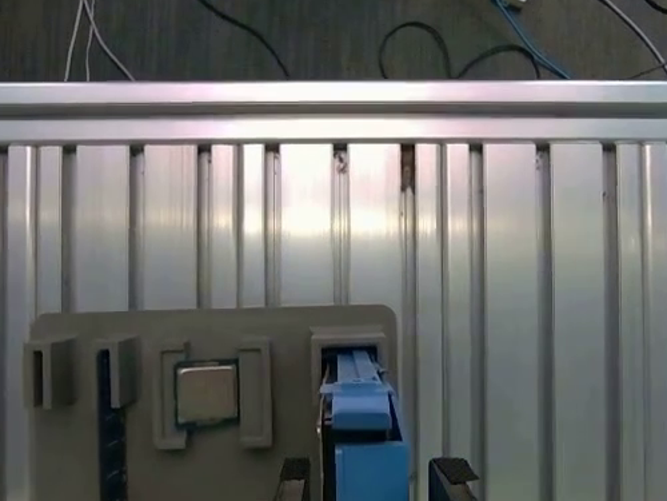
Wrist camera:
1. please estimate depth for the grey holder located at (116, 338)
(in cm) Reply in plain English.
Estimated at 28.4 cm.
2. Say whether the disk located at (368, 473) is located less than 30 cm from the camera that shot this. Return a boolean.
True
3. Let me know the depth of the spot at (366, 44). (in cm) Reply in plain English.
118.8 cm.
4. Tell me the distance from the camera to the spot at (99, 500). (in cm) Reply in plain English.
26.4 cm or so.
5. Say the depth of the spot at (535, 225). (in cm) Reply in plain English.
31.2 cm.
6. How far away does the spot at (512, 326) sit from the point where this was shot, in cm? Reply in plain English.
30.7 cm, roughly.
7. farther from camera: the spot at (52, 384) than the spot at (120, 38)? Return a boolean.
False
